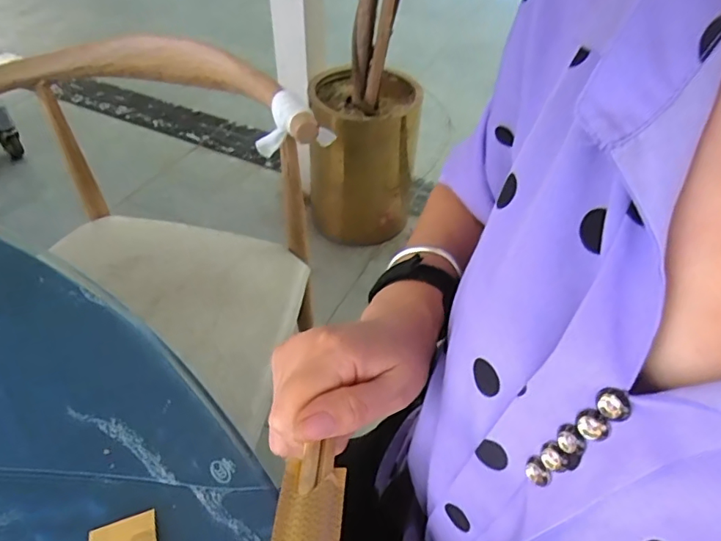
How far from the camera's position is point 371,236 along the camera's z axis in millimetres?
1470

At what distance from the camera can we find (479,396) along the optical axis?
237mm

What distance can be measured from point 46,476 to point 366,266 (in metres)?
1.16

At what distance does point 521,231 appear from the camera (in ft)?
0.71

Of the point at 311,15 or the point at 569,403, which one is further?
the point at 311,15

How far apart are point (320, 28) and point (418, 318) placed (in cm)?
133.0

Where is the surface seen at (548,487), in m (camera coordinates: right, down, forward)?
(0.077, 0.090, 0.212)

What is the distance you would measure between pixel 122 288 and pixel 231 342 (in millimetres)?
190

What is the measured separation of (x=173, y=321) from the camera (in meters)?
0.73

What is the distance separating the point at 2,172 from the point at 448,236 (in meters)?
1.80

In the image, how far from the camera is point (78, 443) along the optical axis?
0.29 metres

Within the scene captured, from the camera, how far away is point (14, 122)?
1619mm

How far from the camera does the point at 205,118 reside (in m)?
1.91

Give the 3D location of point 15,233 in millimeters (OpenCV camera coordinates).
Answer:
(-846, -92, 1278)

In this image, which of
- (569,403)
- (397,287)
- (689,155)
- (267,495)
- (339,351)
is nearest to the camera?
(689,155)

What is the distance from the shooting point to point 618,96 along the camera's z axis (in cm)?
17.8

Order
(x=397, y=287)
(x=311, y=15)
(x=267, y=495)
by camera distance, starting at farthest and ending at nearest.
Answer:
(x=311, y=15) → (x=397, y=287) → (x=267, y=495)

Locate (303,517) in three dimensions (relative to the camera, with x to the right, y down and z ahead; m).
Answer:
(-0.022, 0.096, 0.202)

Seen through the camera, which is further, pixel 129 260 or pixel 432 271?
pixel 129 260

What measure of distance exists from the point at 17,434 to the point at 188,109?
1836mm

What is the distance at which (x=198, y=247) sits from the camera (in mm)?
839

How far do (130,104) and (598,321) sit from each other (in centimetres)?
208.8

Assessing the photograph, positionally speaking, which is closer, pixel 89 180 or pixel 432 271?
pixel 432 271
